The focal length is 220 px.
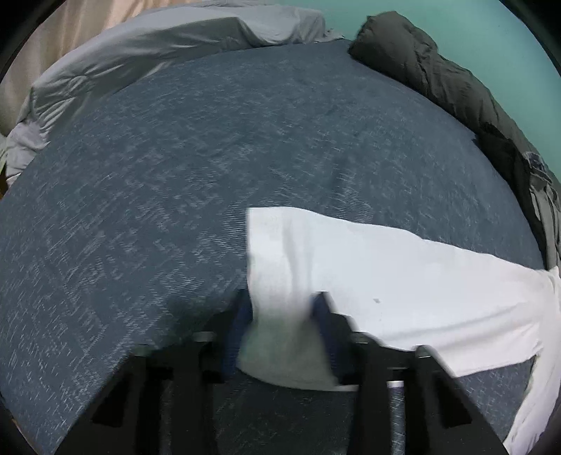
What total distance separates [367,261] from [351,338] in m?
0.073

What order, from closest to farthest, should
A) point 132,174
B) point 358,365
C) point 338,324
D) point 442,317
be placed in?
point 358,365, point 338,324, point 442,317, point 132,174

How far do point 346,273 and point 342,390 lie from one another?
0.075m

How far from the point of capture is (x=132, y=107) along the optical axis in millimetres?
198

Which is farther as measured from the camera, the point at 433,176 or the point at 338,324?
the point at 433,176

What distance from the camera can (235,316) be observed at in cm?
8.9

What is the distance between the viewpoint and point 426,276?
0.141 metres

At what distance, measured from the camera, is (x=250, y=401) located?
3.58 inches

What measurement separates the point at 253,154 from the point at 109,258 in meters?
0.142

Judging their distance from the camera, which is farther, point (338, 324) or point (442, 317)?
point (442, 317)

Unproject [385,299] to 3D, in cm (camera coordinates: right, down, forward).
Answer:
(7.0, 4.2, 12.7)

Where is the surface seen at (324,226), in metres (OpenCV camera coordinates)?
(0.030, -0.007, 0.148)

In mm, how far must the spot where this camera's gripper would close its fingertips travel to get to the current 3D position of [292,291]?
11

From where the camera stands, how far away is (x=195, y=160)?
0.164m

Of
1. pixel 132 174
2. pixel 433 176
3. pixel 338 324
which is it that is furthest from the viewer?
pixel 433 176

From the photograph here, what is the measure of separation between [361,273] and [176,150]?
0.593 feet

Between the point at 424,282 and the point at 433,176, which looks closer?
the point at 424,282

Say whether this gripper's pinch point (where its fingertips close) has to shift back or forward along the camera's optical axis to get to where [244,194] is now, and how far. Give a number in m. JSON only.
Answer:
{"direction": "forward", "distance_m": 0.024}

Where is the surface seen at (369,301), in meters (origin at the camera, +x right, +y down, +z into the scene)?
(0.057, 0.041, 0.126)

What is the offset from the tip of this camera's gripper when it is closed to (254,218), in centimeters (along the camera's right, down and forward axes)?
(-1.7, -4.7, 1.3)

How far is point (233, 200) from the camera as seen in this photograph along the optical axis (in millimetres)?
150

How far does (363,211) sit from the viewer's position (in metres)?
0.165

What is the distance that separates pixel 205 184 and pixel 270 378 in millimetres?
138

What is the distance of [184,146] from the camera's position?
171mm

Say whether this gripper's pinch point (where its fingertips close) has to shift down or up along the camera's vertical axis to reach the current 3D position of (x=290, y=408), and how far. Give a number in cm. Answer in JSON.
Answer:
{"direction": "down", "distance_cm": 6.1}

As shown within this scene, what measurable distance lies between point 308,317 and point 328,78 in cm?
40.8

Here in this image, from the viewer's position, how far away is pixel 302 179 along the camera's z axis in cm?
17.1
